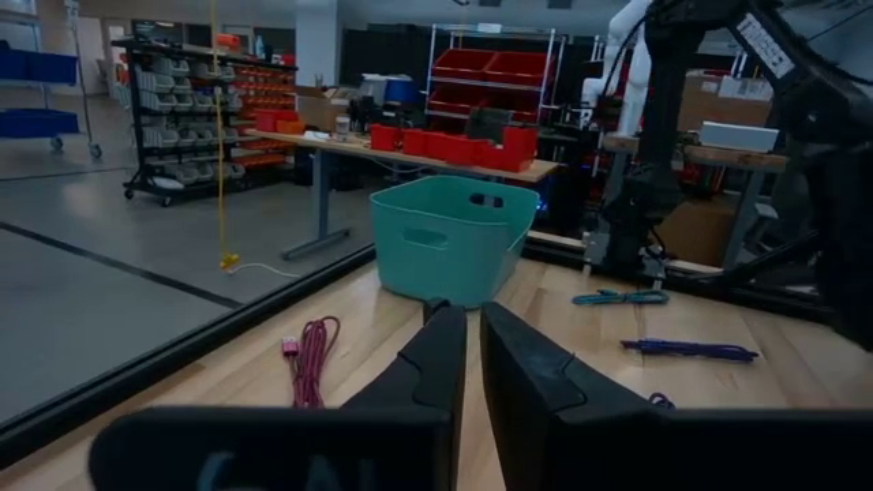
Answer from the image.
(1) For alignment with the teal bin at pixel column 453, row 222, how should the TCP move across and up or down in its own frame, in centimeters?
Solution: 0.4 centimeters right and 8.7 centimeters down.
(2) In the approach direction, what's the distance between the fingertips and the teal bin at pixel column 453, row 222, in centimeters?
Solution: 38.4 centimeters forward.
